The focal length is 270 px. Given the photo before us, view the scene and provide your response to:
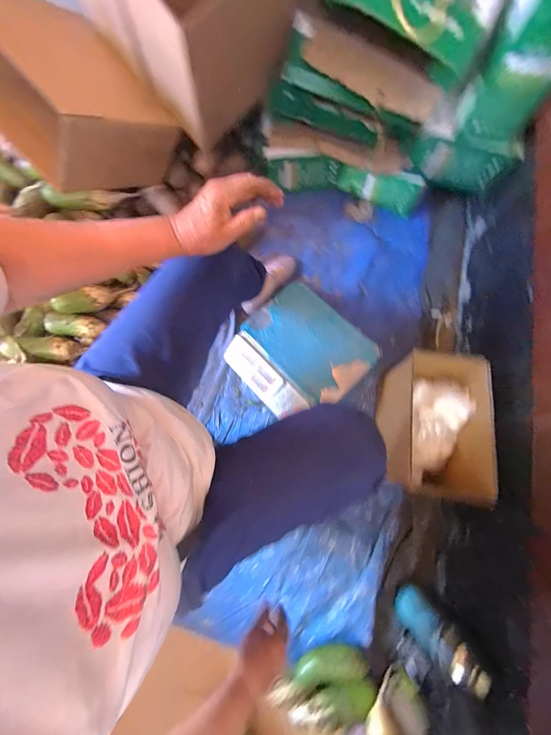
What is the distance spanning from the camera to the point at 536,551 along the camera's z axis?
0.49 metres

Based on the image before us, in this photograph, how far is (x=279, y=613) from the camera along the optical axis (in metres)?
0.46

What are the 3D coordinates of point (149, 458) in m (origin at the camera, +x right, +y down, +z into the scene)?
(-0.138, 0.100, 0.296)

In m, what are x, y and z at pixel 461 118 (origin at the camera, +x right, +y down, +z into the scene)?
(0.434, -0.580, 0.626)

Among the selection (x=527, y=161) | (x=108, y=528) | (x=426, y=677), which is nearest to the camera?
(x=108, y=528)

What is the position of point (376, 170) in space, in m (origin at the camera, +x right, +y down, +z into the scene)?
(0.314, -0.612, 0.837)

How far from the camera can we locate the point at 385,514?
25.51 inches

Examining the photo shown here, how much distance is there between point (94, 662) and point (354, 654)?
634mm

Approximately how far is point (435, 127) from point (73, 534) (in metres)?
1.02

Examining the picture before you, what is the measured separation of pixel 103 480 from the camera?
0.743ft

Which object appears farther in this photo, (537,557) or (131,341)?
(537,557)

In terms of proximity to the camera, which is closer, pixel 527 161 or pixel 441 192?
pixel 527 161

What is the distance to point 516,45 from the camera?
0.49 m

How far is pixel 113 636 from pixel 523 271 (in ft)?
3.21

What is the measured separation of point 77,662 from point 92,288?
2.546 ft

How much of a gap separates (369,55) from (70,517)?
97.6 cm

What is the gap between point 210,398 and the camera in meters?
0.78

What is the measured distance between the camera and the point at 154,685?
627mm

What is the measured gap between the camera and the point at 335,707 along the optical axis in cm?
53.7

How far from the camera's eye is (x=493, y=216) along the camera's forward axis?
74.7 centimetres

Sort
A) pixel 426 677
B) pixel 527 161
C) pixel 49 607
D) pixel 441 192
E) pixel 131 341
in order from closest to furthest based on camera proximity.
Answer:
pixel 49 607 → pixel 131 341 → pixel 426 677 → pixel 527 161 → pixel 441 192

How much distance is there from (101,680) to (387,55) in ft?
3.47
